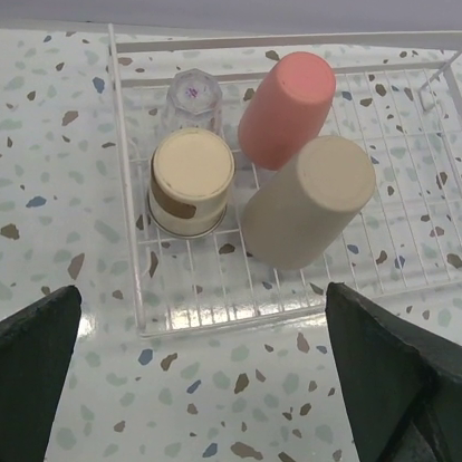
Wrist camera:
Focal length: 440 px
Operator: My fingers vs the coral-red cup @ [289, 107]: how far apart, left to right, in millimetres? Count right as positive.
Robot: +61
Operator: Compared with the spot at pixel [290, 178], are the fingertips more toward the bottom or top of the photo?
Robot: bottom
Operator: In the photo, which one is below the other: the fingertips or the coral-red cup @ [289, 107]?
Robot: the fingertips
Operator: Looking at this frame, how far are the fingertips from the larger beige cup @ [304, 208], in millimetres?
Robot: 178
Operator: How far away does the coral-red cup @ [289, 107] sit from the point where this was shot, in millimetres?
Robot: 359
